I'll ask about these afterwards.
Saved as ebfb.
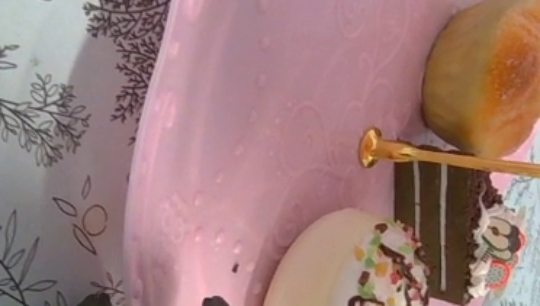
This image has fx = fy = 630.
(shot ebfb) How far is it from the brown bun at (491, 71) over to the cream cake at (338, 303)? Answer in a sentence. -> The distance of the brown bun at (491, 71) from the cream cake at (338, 303) is about 4.1 inches.
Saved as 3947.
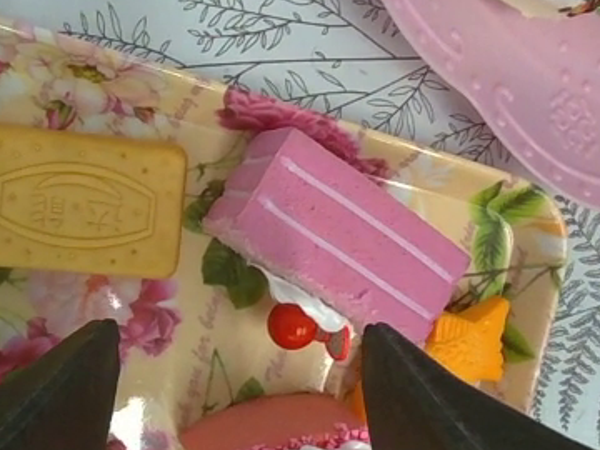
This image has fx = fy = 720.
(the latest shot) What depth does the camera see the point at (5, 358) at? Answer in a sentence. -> The camera is separated from the point at (5, 358) by 7.2 inches.
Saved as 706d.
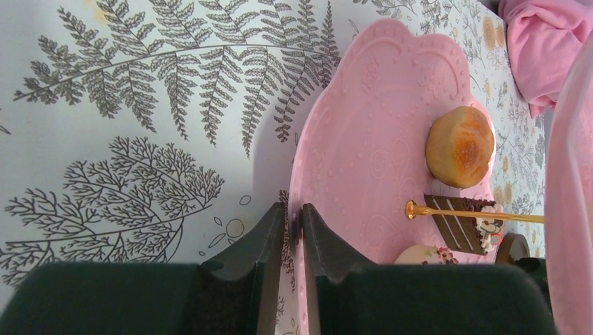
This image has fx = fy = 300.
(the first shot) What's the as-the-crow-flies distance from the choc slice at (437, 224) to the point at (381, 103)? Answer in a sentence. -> The vector from the choc slice at (437, 224) to the point at (381, 103) has a length of 2.0 inches.
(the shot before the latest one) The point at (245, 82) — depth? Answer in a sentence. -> The photo places the point at (245, 82) at a depth of 8.1 inches.
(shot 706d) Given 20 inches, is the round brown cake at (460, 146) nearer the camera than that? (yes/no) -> yes
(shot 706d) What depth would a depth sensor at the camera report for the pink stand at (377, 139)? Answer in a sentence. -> The pink stand at (377, 139) has a depth from the camera of 7.9 inches.
